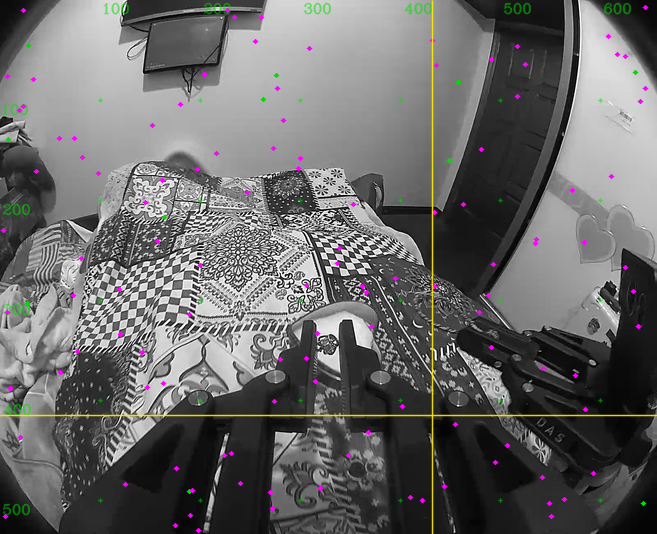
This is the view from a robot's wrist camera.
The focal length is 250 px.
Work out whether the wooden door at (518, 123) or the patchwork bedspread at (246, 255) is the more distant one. the wooden door
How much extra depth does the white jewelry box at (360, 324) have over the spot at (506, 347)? 143 mm
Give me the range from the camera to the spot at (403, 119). 1443 mm
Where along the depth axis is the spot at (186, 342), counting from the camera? 220 mm
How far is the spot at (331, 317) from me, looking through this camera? 278 mm
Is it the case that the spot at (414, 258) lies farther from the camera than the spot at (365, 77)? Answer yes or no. no
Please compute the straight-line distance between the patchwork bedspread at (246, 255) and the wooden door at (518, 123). 1938 mm
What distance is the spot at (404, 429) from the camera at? 54 mm
